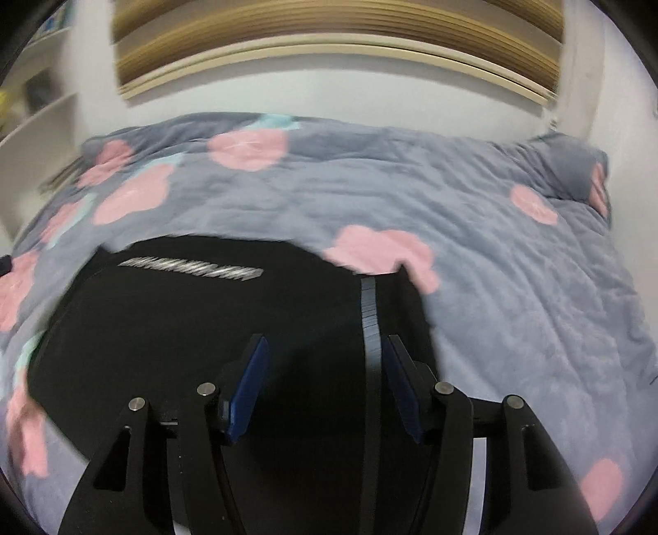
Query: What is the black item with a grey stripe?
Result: It is a piece of black fabric, probably a folded garment.
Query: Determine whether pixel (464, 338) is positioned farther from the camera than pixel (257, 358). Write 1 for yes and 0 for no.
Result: 1
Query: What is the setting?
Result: A bedroom, on a bed
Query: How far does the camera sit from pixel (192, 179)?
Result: About 0.472 m.
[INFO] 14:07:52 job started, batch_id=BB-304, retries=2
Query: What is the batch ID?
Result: BB-304
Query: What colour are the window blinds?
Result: The blinds are tan.
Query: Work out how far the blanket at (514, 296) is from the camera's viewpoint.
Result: 0.293 m.
